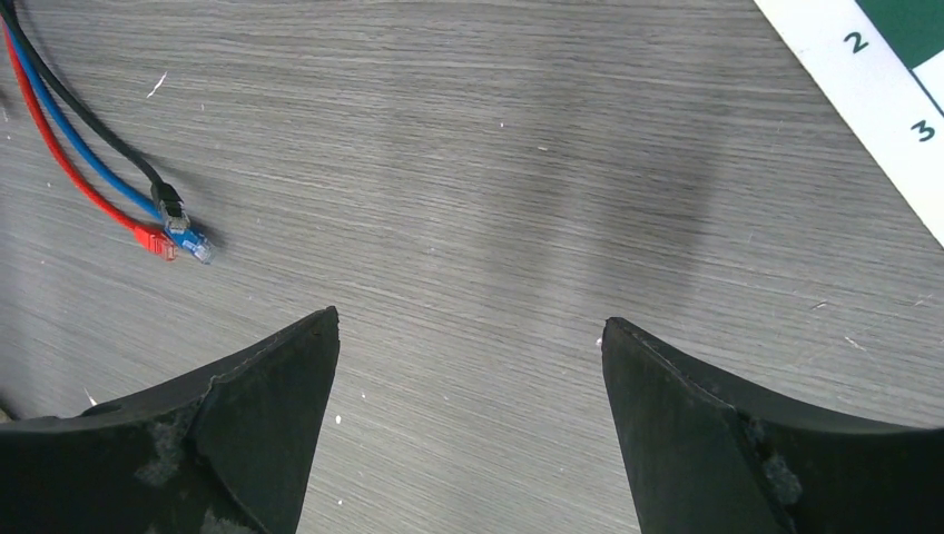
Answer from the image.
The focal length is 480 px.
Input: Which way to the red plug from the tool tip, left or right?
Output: Left.
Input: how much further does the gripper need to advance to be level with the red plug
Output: 0.133m.
